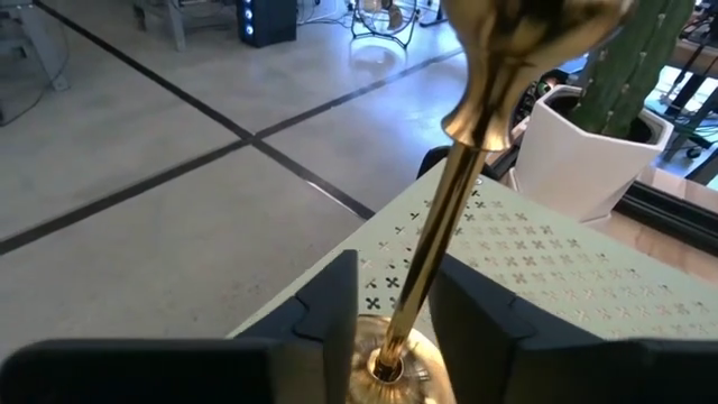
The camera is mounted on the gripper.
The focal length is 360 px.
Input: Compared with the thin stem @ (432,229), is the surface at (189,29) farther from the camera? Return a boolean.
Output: True
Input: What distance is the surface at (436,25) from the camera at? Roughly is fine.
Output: 4379 millimeters.
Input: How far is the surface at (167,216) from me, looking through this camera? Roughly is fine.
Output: 1634 millimeters.
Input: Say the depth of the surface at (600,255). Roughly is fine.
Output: 212 millimeters.
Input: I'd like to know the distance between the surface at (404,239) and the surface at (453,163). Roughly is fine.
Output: 146 millimeters.
